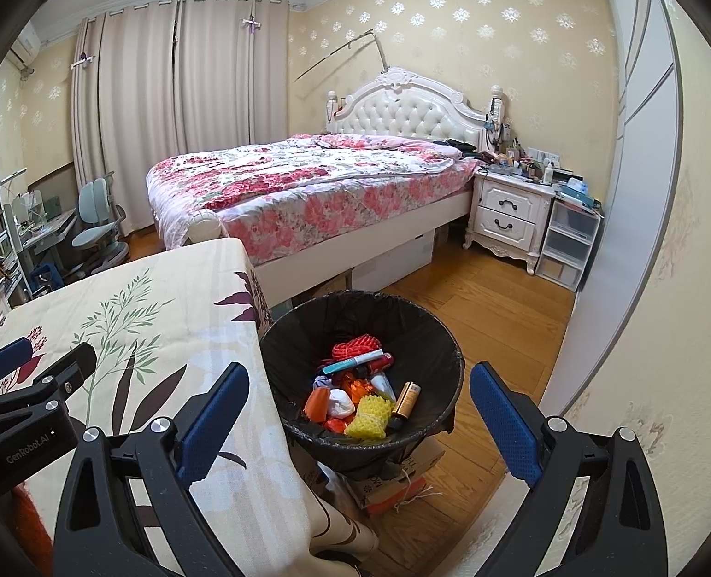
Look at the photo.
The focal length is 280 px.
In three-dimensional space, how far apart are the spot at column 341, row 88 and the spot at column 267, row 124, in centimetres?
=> 94.8 centimetres.
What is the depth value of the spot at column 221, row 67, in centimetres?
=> 205.7 centimetres.
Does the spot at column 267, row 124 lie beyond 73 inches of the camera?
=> Yes.
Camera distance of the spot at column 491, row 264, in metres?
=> 1.688 metres.
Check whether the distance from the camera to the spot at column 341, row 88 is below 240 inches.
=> Yes.
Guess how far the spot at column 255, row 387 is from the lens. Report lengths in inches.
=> 9.4 inches.
